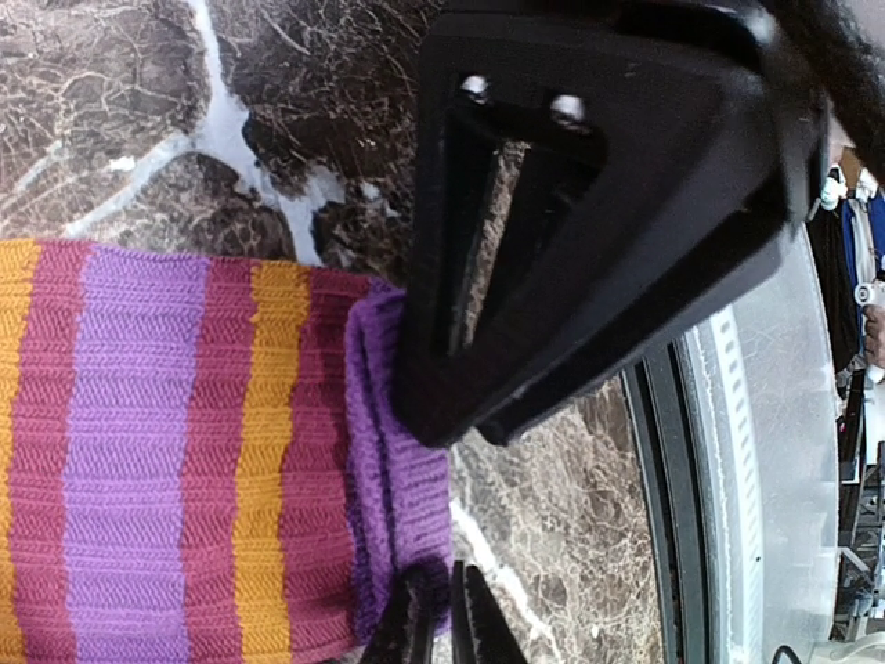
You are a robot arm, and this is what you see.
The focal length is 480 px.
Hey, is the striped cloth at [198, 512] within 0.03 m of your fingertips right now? no
